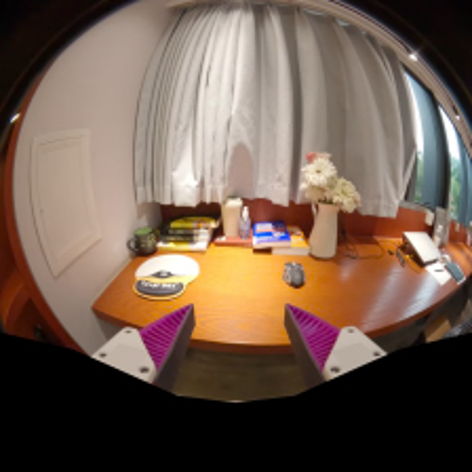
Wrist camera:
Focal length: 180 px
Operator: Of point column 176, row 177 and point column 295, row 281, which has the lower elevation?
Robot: point column 295, row 281
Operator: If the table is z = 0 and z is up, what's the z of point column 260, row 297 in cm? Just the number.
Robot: 0
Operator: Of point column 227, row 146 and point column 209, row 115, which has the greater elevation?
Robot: point column 209, row 115
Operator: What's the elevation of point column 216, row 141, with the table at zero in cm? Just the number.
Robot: 42
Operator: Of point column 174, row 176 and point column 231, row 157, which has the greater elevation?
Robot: point column 231, row 157
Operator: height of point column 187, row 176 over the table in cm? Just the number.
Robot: 30
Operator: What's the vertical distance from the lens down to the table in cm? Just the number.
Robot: 37
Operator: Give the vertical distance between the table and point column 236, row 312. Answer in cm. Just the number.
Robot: 0
